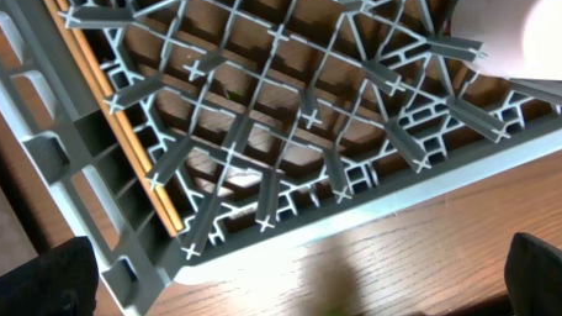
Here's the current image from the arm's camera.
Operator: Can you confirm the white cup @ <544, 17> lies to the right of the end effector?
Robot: Yes
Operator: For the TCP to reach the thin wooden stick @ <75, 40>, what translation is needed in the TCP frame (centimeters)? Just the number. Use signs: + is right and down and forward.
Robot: -16.8, -0.6, 21.7
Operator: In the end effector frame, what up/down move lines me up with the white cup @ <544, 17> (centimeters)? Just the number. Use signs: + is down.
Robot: -3.4
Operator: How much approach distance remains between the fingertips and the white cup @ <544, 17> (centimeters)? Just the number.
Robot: 14.7
